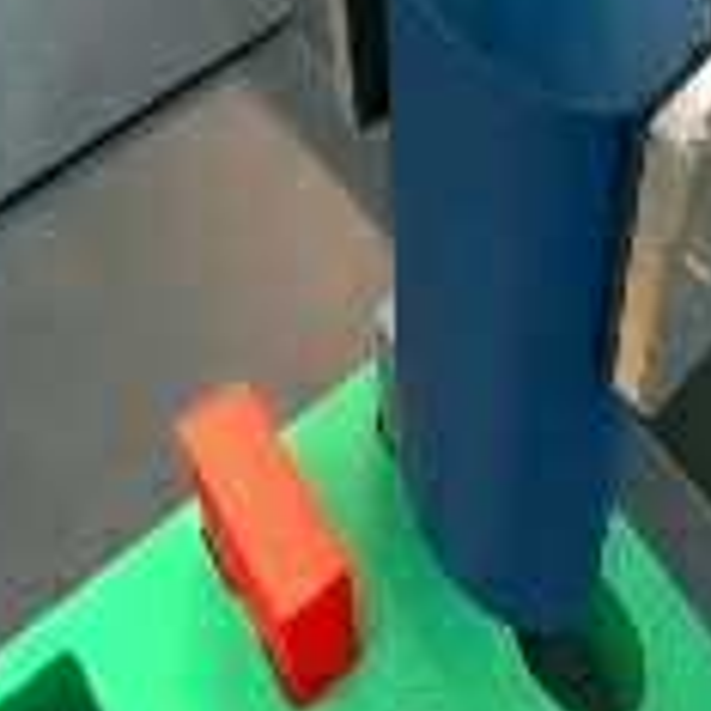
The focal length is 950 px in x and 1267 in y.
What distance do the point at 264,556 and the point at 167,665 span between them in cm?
6.3

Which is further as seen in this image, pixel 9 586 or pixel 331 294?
pixel 331 294

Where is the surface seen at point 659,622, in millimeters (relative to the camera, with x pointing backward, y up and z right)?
(-316, -69, 105)

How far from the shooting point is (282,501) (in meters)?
0.290

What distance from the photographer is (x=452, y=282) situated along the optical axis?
0.146 meters

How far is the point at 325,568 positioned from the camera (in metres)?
0.279

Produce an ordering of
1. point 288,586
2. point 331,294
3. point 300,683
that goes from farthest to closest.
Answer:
point 331,294 → point 300,683 → point 288,586

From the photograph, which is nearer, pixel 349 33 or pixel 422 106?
pixel 422 106

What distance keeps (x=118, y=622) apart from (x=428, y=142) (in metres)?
0.232

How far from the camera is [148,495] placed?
0.411 meters

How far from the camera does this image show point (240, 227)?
1.561 ft

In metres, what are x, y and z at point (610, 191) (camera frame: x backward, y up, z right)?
(-0.128, 0.017, 0.035)

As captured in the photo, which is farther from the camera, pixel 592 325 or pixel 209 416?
pixel 209 416

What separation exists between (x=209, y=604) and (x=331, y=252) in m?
0.173

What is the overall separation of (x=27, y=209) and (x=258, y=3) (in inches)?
5.83

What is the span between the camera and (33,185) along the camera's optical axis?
49.7 centimetres

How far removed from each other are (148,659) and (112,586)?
2.5 cm

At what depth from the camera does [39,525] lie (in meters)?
0.407

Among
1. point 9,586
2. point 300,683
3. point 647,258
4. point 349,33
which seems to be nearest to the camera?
point 647,258

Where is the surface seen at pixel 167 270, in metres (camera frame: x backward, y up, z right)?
(-0.466, 0.030, -0.088)

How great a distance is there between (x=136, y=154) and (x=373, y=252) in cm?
13.2

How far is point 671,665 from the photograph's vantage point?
0.309m

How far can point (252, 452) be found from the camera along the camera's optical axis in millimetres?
298
